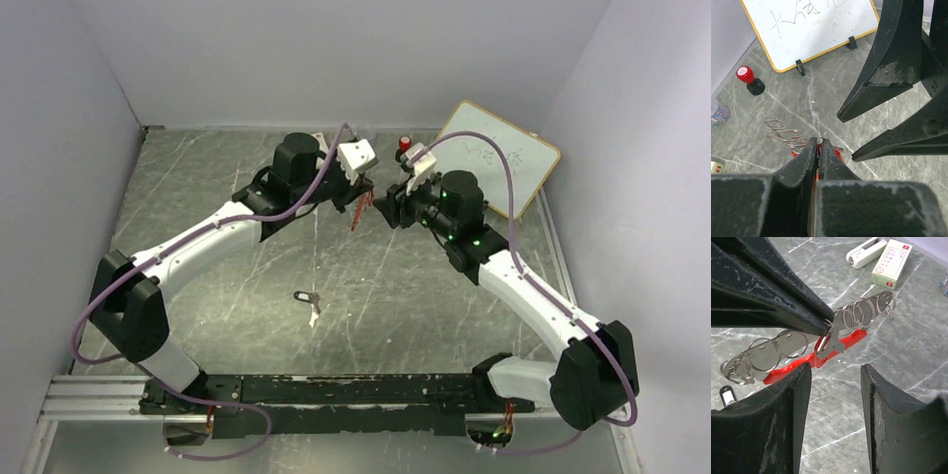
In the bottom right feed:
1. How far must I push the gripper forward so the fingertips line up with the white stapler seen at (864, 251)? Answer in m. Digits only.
0.390
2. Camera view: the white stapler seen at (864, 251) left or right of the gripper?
right
